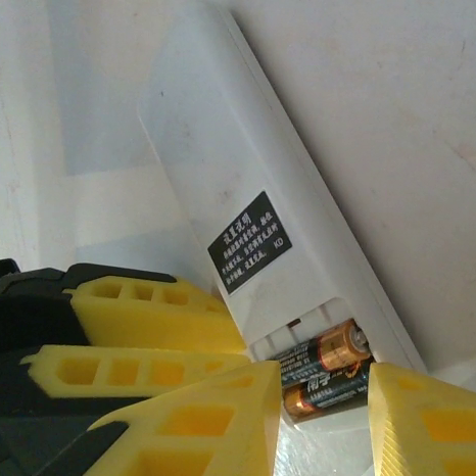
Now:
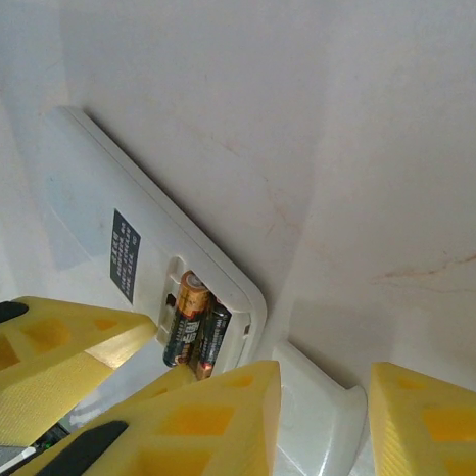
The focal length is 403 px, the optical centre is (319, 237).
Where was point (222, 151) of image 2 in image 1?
[443, 154]
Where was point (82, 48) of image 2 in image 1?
out of view
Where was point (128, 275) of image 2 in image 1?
[242, 267]
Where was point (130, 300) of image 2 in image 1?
[228, 290]
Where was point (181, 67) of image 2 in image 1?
[418, 20]
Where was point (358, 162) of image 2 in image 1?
out of view
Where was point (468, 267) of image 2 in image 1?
out of view
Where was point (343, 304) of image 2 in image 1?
out of view
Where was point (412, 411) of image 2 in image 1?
on the gripper
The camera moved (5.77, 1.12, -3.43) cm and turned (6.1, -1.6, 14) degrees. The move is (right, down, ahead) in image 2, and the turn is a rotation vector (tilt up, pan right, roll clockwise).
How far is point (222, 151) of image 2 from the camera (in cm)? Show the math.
Match in image 1: (443, 154)
Lens distortion: small
With the camera's turn undone = (443, 154) rotated by (-6.1, 1.6, -14) degrees = (434, 169)
Parallax in x = 434 - 222 = 212 px
Pixels from centre = 434 - 319 = 115 px
Depth = (focal length · move right - pixels from centre · move ahead) / parallax = (403 · 5.77 - 115 · (-3.43)) / 212 = (2325.31 - (-394.45)) / 212 = 2719.76 / 212 = 12.8 cm
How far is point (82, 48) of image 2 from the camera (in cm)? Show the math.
Match in image 1: out of view, so can't triangulate
Depth by eye ≈ 16.3 cm
